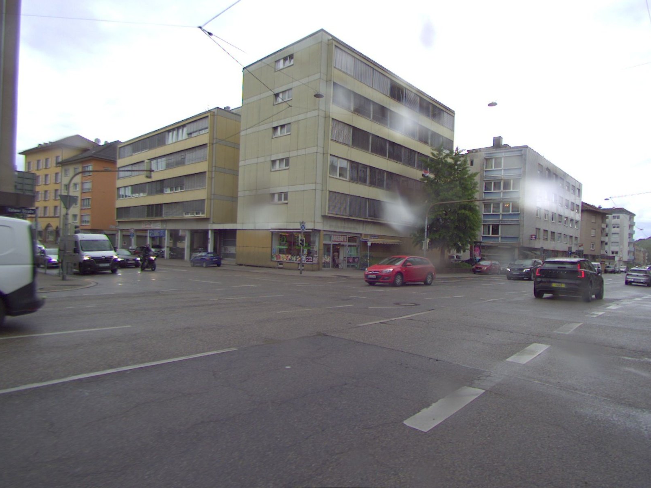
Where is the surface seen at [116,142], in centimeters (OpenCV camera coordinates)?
(-3192, -1487, 6265)

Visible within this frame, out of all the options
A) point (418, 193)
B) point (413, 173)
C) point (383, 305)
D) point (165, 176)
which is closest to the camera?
point (383, 305)

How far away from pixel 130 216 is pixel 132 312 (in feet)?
183

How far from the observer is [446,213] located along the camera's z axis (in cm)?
3716

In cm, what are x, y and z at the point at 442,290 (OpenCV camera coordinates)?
(468, 177, 1578)

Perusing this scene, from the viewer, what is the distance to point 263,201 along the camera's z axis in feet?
125

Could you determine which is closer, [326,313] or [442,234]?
[326,313]

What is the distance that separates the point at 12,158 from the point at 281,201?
20.4 m

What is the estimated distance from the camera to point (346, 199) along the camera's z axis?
36.0 metres

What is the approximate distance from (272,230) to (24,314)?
103 feet

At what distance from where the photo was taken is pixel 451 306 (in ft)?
34.6

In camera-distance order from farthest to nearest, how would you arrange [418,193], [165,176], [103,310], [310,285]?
1. [165,176]
2. [418,193]
3. [310,285]
4. [103,310]

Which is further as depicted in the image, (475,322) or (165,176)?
(165,176)

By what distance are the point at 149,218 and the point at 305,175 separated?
99.9ft

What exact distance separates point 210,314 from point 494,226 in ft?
177

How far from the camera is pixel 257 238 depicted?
127 ft

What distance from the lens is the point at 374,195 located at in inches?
1529

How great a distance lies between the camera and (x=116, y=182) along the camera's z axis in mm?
62405

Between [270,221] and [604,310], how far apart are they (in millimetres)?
29814

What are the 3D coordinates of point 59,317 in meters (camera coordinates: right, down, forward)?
(-4.46, 1.19, 6.89)

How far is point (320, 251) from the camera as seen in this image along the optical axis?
34692 millimetres

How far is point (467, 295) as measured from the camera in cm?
1370

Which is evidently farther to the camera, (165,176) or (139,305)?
(165,176)
